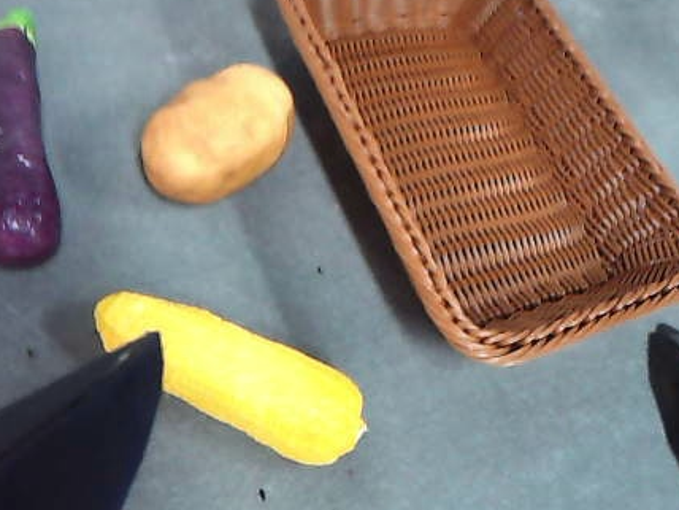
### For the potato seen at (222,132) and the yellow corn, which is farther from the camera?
the potato

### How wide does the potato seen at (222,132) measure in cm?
approx. 6.2 centimeters

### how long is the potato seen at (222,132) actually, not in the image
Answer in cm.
approx. 9.1 centimeters

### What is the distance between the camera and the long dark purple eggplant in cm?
approx. 34.0 centimeters

